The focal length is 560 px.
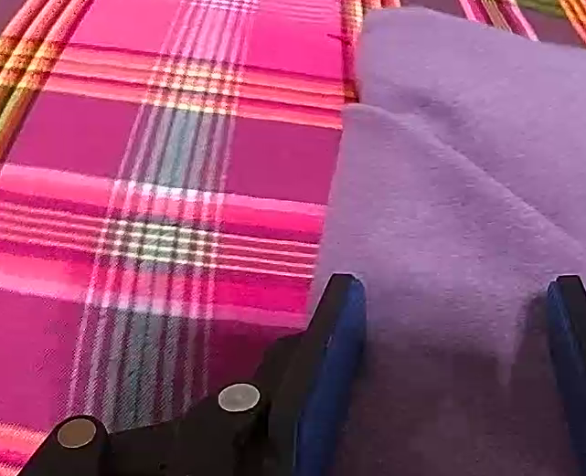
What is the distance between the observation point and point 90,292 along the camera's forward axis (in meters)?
0.143

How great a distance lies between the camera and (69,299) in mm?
141

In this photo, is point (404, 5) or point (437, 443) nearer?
point (437, 443)

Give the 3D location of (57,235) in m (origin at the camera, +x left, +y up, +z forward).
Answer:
(0.068, -0.002, 0.151)

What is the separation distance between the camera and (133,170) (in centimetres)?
17.0

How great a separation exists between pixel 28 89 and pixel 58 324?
9.3 centimetres

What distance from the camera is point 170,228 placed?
6.26 inches

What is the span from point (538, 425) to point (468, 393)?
0.057 ft

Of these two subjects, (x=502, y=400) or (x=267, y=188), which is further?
(x=267, y=188)

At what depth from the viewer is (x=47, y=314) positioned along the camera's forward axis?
0.137 metres

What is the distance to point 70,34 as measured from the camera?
204 mm

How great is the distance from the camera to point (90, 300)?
142mm

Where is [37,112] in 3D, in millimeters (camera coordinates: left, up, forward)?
(90, 37, 177)

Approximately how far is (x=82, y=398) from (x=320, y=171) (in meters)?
0.102

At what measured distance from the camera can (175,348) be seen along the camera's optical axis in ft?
0.451

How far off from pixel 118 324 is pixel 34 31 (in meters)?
0.134

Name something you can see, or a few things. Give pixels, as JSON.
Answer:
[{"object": "purple fleece garment", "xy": [541, 174]}]

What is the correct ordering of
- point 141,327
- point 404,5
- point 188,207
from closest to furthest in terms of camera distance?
1. point 141,327
2. point 188,207
3. point 404,5
